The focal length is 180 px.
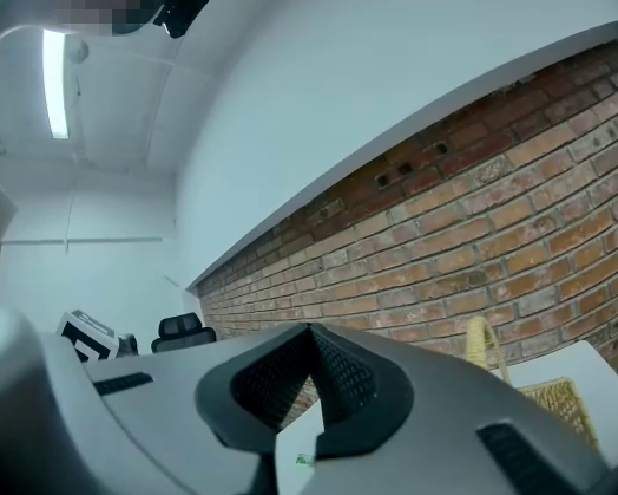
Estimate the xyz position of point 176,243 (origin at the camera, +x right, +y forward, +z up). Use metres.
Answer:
(-1.735, 2.046, 0.024)

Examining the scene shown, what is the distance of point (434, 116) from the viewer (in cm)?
31.5

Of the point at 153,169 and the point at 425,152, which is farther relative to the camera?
the point at 153,169

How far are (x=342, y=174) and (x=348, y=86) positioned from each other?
263 millimetres

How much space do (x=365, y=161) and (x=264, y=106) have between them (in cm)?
56.2

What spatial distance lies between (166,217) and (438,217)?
2.820 metres

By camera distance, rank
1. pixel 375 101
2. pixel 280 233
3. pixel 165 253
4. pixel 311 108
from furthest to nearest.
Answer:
pixel 165 253 > pixel 280 233 > pixel 311 108 > pixel 375 101

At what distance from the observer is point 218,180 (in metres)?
0.990

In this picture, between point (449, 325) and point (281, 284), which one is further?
point (281, 284)

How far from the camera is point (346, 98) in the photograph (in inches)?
15.87

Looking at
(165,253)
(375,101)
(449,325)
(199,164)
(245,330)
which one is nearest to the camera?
(375,101)

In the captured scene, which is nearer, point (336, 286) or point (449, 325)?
point (449, 325)

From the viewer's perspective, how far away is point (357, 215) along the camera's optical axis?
56.5 cm

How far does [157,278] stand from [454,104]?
273.5cm

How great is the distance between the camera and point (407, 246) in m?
0.468

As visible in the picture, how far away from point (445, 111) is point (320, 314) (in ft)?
2.524

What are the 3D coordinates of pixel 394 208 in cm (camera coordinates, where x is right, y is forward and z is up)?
(25.0, 48.4, 11.2)

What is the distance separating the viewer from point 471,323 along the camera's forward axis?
0.353 m

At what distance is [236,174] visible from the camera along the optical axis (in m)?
0.829

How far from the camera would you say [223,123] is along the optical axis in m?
0.975

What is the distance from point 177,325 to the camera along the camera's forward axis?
1216 mm

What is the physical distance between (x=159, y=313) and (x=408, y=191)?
253.4 cm

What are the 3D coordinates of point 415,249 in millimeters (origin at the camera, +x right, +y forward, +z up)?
(296, 453, -10)
